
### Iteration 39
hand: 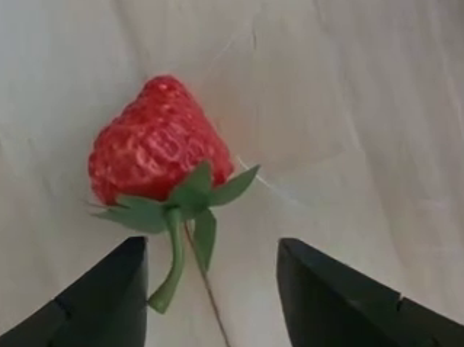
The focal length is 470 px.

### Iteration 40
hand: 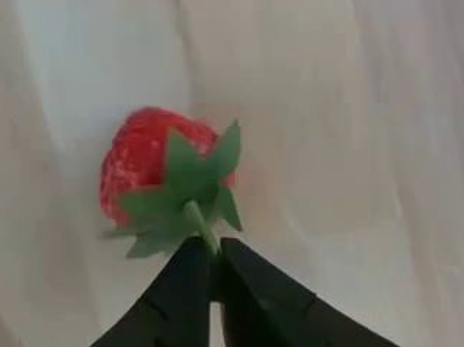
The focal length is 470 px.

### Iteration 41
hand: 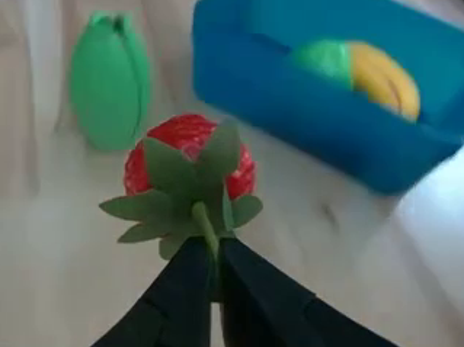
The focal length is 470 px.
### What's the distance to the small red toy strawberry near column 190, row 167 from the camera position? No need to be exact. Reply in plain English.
Roughly 0.11 m from the viewpoint.

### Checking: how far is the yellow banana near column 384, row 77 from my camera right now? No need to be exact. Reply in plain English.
Somewhere near 0.36 m.

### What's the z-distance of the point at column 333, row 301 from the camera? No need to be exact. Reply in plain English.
0.27 m.

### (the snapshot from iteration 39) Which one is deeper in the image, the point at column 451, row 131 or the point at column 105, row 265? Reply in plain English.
Probably the point at column 451, row 131.

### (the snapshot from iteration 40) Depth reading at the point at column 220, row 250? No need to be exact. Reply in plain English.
I'd say 0.10 m.

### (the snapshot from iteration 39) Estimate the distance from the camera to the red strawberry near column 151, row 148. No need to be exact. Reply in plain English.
Maybe 0.09 m.

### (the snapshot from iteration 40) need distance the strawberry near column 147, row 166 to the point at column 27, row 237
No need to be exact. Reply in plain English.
Roughly 0.04 m in a straight line.

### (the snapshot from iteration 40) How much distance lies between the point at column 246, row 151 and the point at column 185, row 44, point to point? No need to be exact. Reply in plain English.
I get 0.03 m.

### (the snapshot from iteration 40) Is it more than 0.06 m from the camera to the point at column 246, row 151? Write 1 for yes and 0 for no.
1

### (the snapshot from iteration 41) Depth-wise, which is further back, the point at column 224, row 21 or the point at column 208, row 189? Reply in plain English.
The point at column 224, row 21 is further away.

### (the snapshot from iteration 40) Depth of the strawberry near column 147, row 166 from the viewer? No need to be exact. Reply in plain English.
Around 0.12 m.

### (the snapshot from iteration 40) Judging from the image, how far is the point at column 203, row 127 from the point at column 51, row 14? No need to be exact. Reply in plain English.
The distance is about 0.05 m.

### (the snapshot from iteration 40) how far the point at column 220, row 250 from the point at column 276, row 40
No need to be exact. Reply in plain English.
Just about 0.06 m.

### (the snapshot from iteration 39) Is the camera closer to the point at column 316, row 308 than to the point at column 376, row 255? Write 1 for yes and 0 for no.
1

